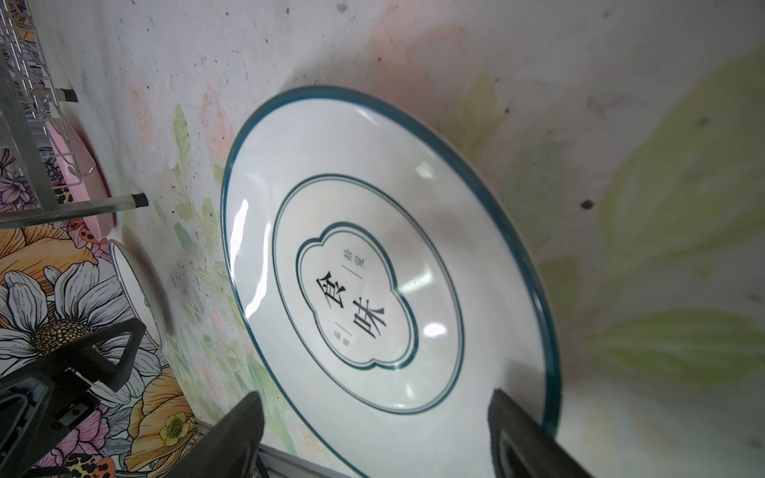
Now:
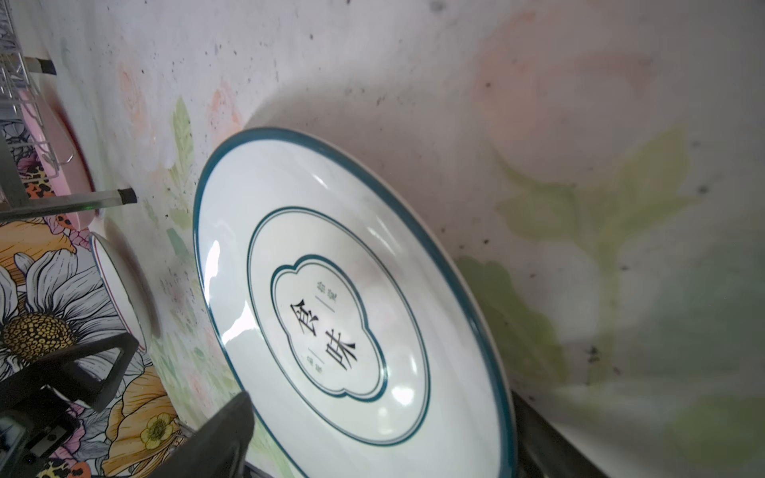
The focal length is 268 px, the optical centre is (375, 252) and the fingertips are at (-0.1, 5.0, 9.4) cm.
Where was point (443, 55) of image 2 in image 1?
[350, 42]
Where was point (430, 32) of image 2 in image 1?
[340, 26]
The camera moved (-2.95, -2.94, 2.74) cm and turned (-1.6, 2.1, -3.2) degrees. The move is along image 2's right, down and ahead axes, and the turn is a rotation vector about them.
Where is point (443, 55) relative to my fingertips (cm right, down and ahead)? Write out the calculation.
Same point in image 1: (350, 42)
Lens distortion: small
With the camera's turn undone = (350, 42) rotated by (1.6, -2.1, 3.2) degrees = (352, 28)
Shift in x = 352 - 443 = -91 px
Pixels from centre = 352 - 375 = -23 px
Depth = (focal length × move right - pixels from centre × move ahead) / shift = (268 × (-2.95) - (-23) × 2.74) / (-91) = (-790.6 - (-63.02)) / (-91) = -727.58 / (-91) = 8.0 cm
Right of the camera ≈ 2.1 cm
Down from the camera ≈ -5.5 cm
From the fingertips = (right, down, depth) - fingertips = (2.1, -5.5, 8.0) - (-0.1, 5.0, 9.4) = (2.2, -10.5, -1.4) cm
Between the fingers? no
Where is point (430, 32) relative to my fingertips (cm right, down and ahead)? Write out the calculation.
Same point in image 1: (340, 26)
Lens distortion: small
With the camera's turn undone = (340, 26) rotated by (1.6, -2.1, 3.2) degrees = (342, 10)
Shift in x = 342 - 430 = -88 px
Pixels from centre = 342 - 375 = -33 px
Depth = (focal length × move right - pixels from centre × move ahead) / shift = (268 × (-2.95) - (-33) × 2.74) / (-88) = (-790.6 - (-90.42)) / (-88) = -700.18 / (-88) = 8.0 cm
Right of the camera ≈ 1.7 cm
Down from the camera ≈ -6.2 cm
From the fingertips = (right, down, depth) - fingertips = (1.7, -6.2, 8.0) - (-0.1, 5.0, 9.4) = (1.8, -11.2, -1.4) cm
Between the fingers? no
